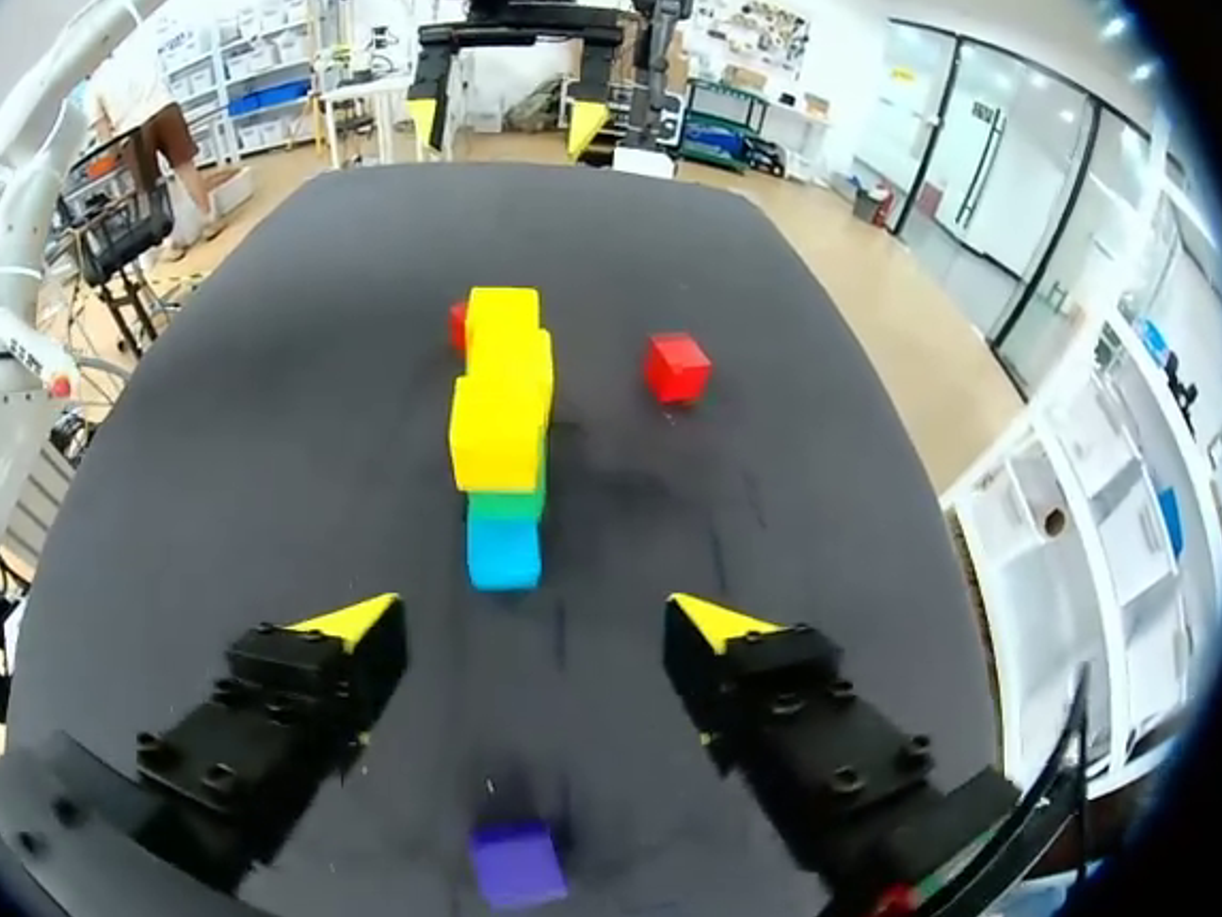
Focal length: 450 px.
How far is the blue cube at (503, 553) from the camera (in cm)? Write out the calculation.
Real size ≈ 3.0 cm
Edge pixels: (468, 553), (538, 553)
Apparent size = 538 - 468 = 70 px
Distance = focal length * real size / apparent size = 450 * 3.0 / 70 = 19.3 cm
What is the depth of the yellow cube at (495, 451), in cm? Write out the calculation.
Real size ≈ 4.1 cm
Edge pixels: (492, 491), (501, 378)
Apparent size = sqrt((501 - 492)^2 + (491 - 378)^2) = 113 px
Distance = focal length * real size / apparent size = 450 * 4.1 / 113 = 16.3 cm
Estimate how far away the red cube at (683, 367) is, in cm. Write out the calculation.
Real size ≈ 4.2 cm
Edge pixels: (647, 367), (711, 367)
Apparent size = 711 - 647 = 64 px
Distance = focal length * real size / apparent size = 450 * 4.2 / 64 = 29.5 cm
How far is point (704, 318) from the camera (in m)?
0.352
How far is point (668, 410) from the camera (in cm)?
28.4
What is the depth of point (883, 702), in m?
0.167
